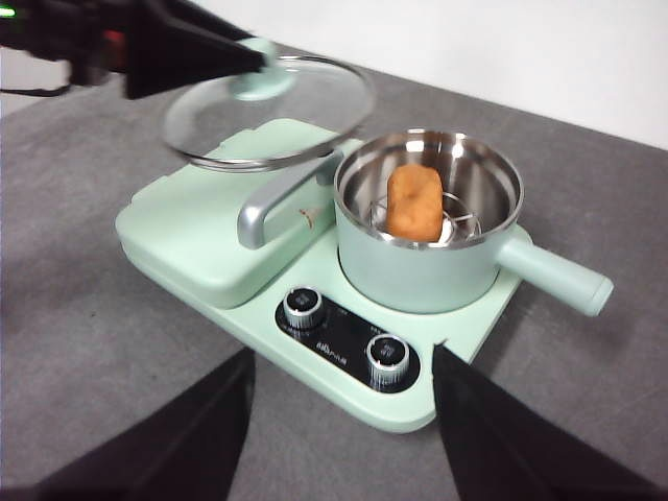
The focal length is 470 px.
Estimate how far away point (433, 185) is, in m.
0.397
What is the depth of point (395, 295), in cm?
39.5
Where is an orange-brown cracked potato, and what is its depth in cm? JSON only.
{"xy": [413, 185], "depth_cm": 39.7}
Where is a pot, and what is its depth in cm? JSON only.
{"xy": [413, 277], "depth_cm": 37.2}
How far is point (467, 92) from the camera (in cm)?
78.6
